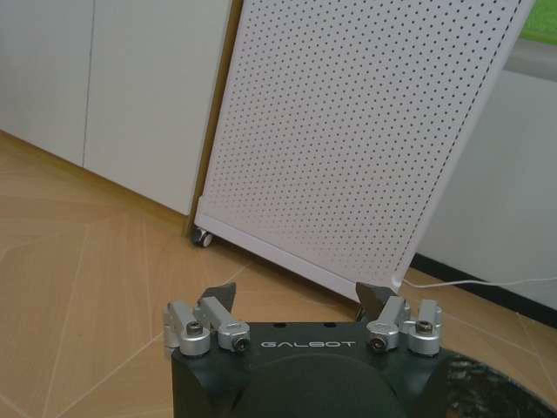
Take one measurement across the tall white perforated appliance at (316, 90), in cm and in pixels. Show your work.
True size ≈ 53.6 cm
Edge pixels: (233, 51), (458, 157)
Apparent size = √((458 - 233)² + (157 - 51)²) = 249 px
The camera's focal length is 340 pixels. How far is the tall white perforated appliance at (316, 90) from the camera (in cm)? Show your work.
Distance = focal length · true size / apparent size = 340 · 53.6 / 249 = 73.2 cm
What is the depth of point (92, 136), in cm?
98.9
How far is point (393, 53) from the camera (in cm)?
65.7
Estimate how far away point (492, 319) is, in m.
1.045
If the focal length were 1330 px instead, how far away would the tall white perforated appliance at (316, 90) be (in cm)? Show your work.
Distance = focal length · true size / apparent size = 1330 · 53.6 / 249 = 286.3 cm
